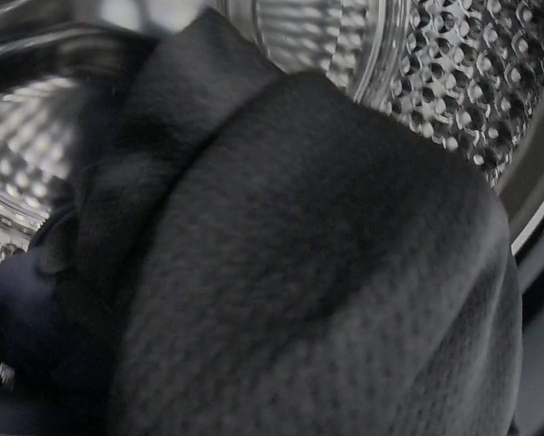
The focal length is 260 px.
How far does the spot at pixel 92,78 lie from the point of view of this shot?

0.153 metres

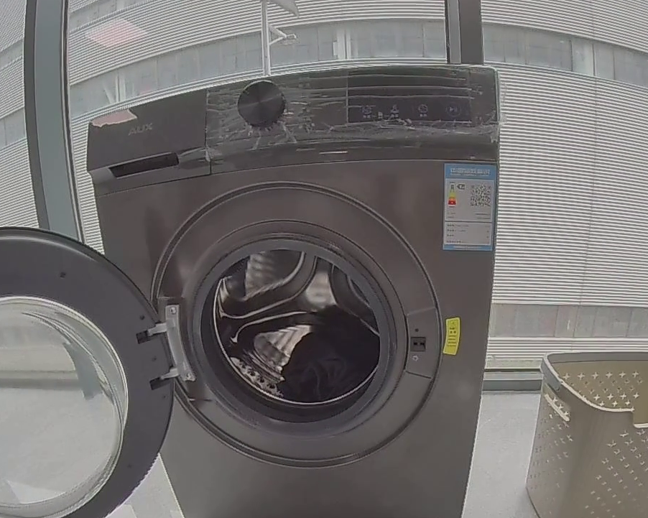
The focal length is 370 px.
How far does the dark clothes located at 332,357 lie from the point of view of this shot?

0.631 metres

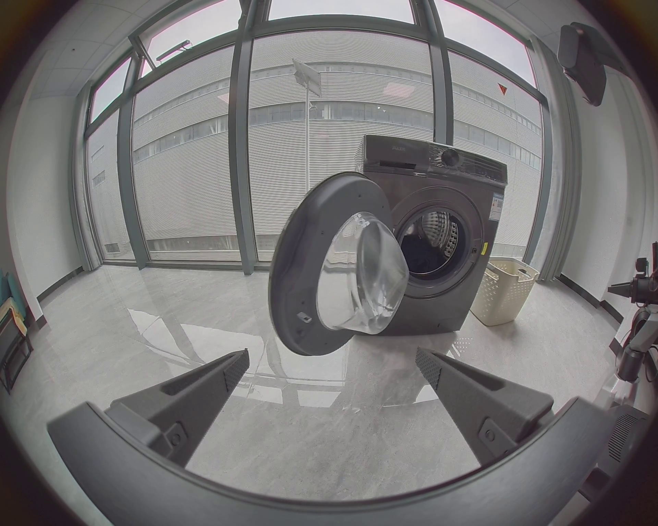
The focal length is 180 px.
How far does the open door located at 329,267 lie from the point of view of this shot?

0.314 metres

